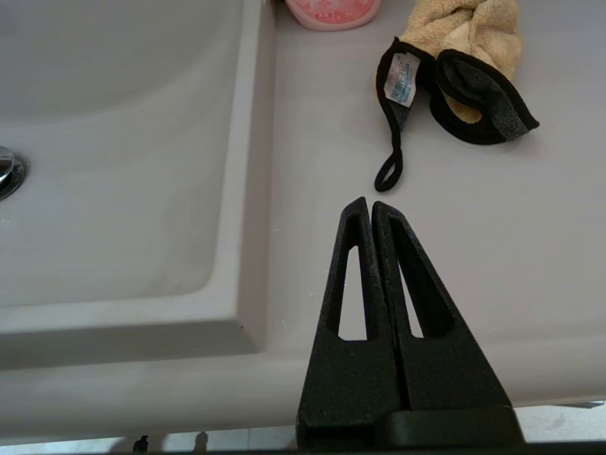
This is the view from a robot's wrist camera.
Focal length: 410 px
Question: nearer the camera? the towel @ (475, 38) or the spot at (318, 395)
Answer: The spot at (318, 395), by the look of it.

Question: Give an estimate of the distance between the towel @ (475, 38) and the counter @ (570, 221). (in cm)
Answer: Approximately 15.9cm.

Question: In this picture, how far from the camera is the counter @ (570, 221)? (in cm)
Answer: Maybe 28.2cm.

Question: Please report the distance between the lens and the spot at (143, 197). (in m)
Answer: Looks like 0.375m.

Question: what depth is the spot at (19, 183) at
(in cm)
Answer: Roughly 43.5cm from the viewpoint.

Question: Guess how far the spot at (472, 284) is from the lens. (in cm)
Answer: Its depth is about 26.8cm.

